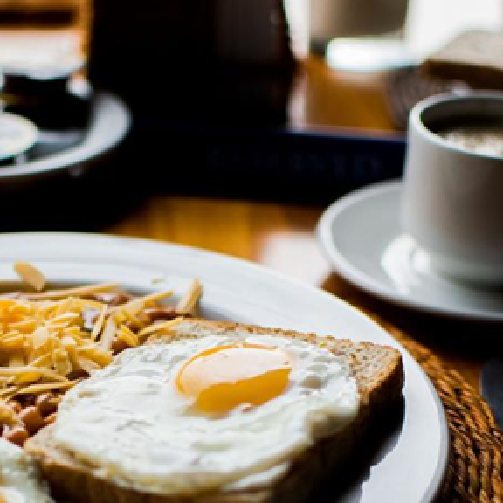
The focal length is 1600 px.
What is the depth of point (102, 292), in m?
0.649
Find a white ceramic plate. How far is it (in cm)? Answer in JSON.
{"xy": [430, 292], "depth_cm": 68.9}
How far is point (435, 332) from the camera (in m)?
0.676
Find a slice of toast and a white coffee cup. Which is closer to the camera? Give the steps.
Slice of toast: at (247, 500), depth: about 51.1 cm
White coffee cup: at (495, 192), depth: about 65.8 cm
Compare the depths: 51.1 < 65.8
Closer: slice of toast
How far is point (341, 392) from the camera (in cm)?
55.5
